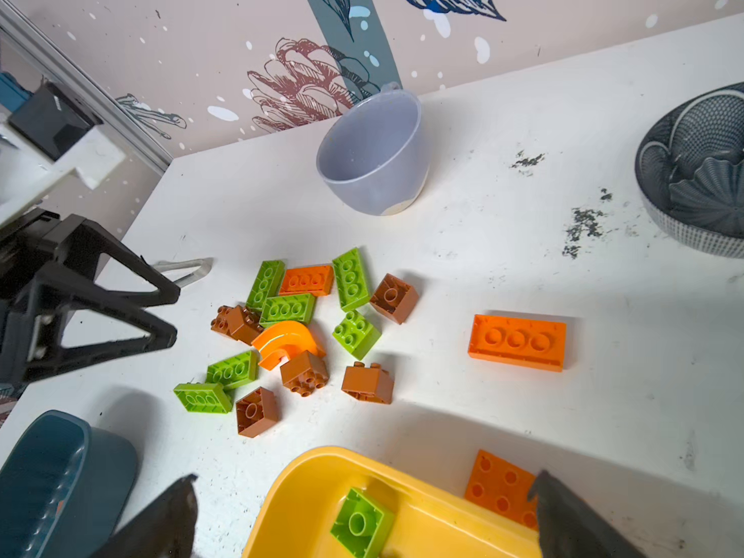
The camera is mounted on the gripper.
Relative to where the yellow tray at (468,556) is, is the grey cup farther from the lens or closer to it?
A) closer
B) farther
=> B
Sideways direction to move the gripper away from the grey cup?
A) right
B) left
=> B
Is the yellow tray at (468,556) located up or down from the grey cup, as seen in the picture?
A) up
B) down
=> B
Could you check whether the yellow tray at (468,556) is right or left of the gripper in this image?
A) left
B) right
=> B
